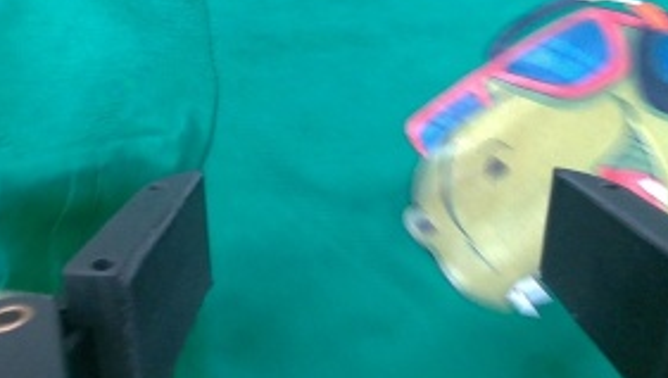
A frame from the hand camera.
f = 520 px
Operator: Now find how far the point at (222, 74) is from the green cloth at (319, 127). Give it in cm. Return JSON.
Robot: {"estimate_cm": 3.3}
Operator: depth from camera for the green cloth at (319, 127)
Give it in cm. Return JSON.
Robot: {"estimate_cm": 14.1}
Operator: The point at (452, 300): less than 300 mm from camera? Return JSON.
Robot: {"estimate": true}
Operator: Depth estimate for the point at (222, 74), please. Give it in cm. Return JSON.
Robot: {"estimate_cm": 14.7}
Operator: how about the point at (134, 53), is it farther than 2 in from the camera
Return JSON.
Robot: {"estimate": true}
